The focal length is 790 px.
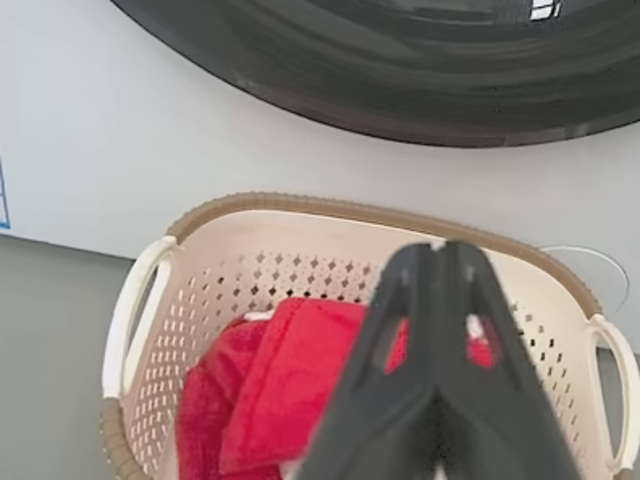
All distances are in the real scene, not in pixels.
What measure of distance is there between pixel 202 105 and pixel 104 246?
16.5cm

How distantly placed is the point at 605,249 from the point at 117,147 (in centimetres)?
34.9

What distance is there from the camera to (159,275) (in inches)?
19.74

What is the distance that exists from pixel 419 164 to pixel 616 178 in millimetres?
135

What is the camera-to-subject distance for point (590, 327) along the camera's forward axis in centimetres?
55.0

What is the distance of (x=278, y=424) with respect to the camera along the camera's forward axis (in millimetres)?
498

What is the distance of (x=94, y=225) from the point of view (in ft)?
2.02

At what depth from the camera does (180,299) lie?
53.1 centimetres

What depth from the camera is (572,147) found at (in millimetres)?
494

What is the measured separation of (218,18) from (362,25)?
0.08 m

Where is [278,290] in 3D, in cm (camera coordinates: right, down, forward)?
(-2.7, 3.5, 58.0)

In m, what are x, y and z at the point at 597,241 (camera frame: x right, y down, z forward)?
(0.201, 0.002, 0.547)

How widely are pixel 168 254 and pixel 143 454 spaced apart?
0.12 m

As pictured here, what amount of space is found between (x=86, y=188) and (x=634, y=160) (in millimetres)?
380

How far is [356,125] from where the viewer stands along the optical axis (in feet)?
1.58

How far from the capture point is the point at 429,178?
0.55 meters

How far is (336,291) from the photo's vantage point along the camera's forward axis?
0.59m

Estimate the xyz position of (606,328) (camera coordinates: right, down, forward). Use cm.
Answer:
(20.5, 6.5, 54.1)
